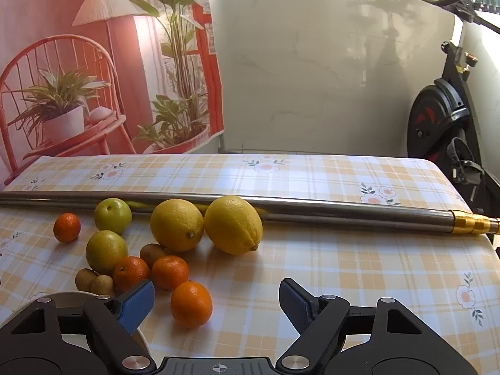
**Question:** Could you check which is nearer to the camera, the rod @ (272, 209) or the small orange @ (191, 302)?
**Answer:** small orange

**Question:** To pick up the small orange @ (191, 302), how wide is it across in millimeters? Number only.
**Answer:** 36

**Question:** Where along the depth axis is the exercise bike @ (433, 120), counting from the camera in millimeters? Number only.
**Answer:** 786

